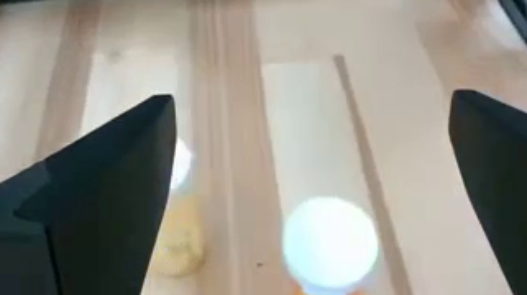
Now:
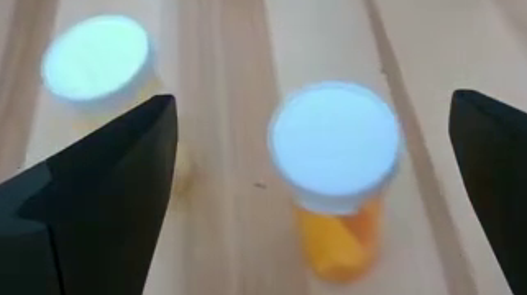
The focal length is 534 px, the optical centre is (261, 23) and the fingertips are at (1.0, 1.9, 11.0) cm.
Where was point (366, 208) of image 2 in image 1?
out of view
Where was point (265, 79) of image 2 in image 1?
[264, 171]
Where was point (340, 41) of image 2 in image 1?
[328, 142]
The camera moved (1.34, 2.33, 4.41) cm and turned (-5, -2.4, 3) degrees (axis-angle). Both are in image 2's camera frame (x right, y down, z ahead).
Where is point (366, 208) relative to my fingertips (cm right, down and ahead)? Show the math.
In image 1: out of view, so can't triangulate
Estimated depth ≈ 11.4 cm
Right of the camera = (x − centre x) × depth / focal length = (366 − 261) × 11.4 / 534 = 2.2 cm
Down from the camera = (y − centre y) × depth / focal length = (208 − 23) × 11.4 / 534 = 3.9 cm
From the fingertips = (right, down, depth) − fingertips = (2.2, 3.9, 11.4) − (1.0, 1.9, 11.0) = (1.2, 2.0, 0.4) cm
Between the fingers? no
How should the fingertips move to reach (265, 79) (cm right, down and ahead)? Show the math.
In image 1: (264, 171)
Lens distortion: small
Without the rotation = (264, 171) rotated by (5, 2.4, -3) degrees = (293, 121)
Parallax in y = 121 − 79 = 42 px
Pixels from centre = 121 − 23 = 98 px
Depth = (focal length × move down − pixels from centre × move ahead) / parallax = (534 × 2.33 − 98 × 4.41) / 42 = (1244.22 − 432.18) / 42 = 812.04 / 42 = 19.3 cm
Right of the camera = (x − centre x) × depth / focal length = (265 − 261) × 19.3 / 534 = 0.1 cm
Down from the camera = (y − centre y) × depth / focal length = (79 − 23) × 19.3 / 534 = 2.0 cm
From the fingertips = (right, down, depth) − fingertips = (0.1, 2.0, 19.3) − (1.0, 1.9, 11.0) = (-0.9, 0.1, 8.3) cm
Between the fingers? no
